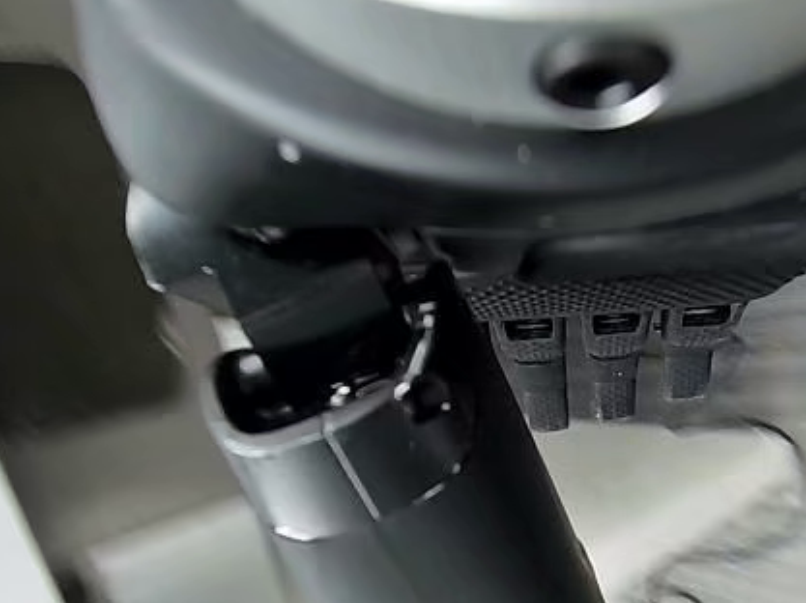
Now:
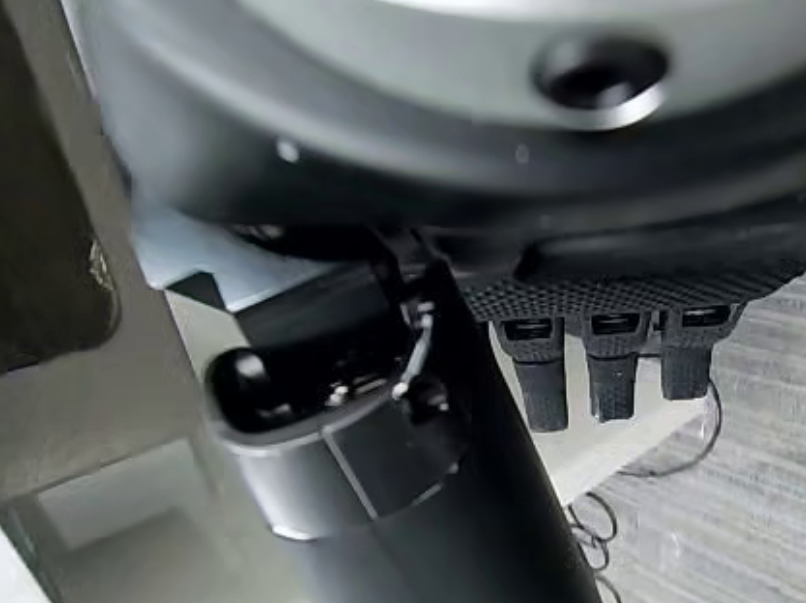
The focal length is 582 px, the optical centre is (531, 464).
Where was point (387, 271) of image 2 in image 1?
on the gripper
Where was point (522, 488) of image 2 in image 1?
on the gripper
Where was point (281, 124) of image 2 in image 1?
on the gripper
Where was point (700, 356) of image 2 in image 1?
on the gripper
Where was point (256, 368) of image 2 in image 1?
on the gripper
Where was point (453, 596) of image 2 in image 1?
on the gripper
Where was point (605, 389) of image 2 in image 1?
on the gripper
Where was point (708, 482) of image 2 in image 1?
out of view
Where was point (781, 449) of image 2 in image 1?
out of view
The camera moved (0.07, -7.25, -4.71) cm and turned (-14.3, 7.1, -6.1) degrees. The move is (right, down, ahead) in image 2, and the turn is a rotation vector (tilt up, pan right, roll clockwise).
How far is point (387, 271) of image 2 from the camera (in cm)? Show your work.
In image 1: it moves with the camera, so can't triangulate
Depth ≈ 6.4 cm
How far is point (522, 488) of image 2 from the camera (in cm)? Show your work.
In image 1: it moves with the camera, so can't triangulate
Depth ≈ 7.5 cm
